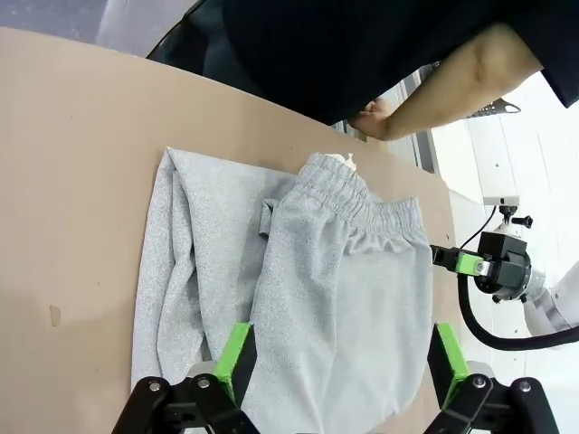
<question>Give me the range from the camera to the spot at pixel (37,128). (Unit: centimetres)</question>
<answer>Roughly 15.8 centimetres.</answer>
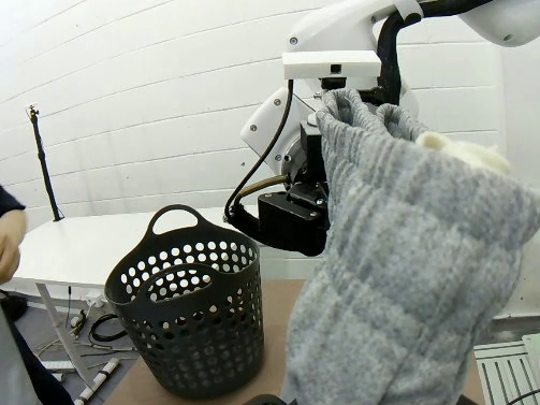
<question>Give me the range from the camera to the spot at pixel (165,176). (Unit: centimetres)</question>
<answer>Roughly 202.3 centimetres.</answer>
